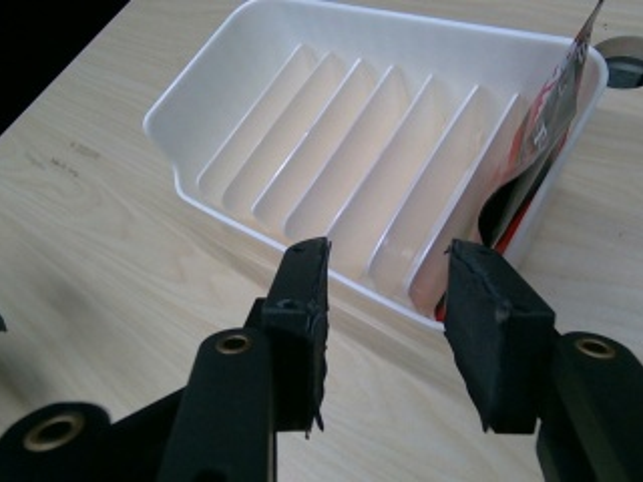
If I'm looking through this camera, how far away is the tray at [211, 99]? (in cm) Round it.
Looks like 30 cm.
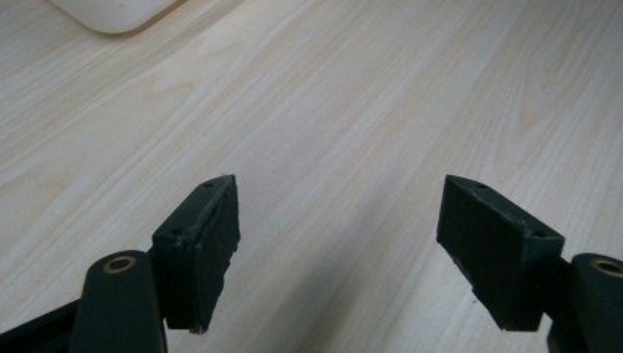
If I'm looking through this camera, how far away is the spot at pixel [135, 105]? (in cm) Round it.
Looks like 17 cm.
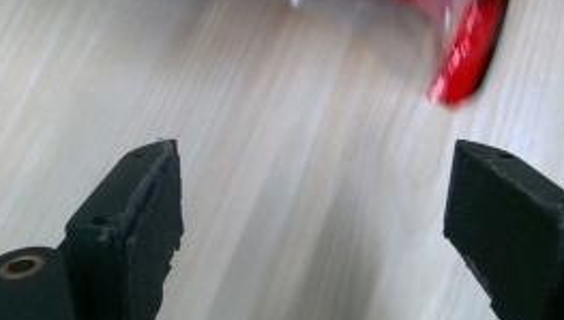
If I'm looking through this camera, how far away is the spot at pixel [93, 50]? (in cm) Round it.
Looks like 15 cm.
